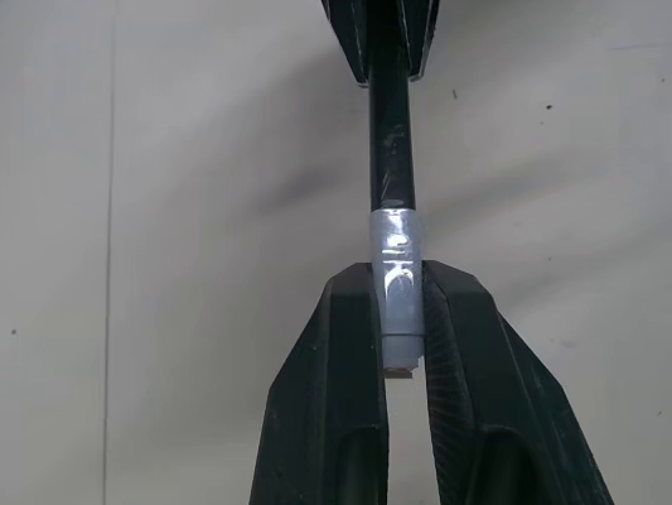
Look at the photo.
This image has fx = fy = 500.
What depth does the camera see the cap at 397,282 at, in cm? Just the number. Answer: 9
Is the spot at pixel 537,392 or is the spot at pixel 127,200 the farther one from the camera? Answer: spot at pixel 127,200
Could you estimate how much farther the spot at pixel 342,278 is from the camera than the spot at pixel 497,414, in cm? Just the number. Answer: 3
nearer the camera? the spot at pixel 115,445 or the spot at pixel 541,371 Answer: spot at pixel 541,371
